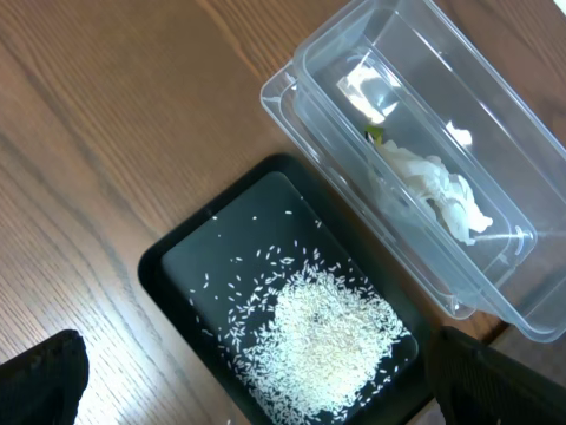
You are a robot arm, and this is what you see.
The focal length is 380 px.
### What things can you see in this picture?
Black tray, white grains, clear plastic container, crumpled white tissue

### How far away from the viewer does the rice at (328,342) sit?
~40 centimetres

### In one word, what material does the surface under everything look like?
Wood

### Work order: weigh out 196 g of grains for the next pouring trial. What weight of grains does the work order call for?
196 g

### Pick the nearer of pixel (428,221) and pixel (363,392).
pixel (428,221)

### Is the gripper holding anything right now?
No, its jaws are open and nothing is held between them.

